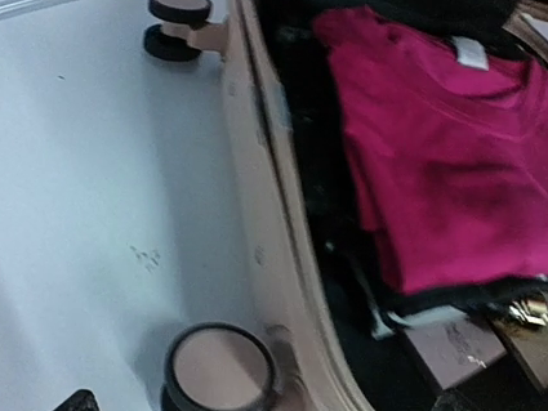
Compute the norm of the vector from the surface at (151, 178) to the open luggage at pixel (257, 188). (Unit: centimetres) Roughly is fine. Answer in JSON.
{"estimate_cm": 11}

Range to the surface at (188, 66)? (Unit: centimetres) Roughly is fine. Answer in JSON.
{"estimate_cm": 37}

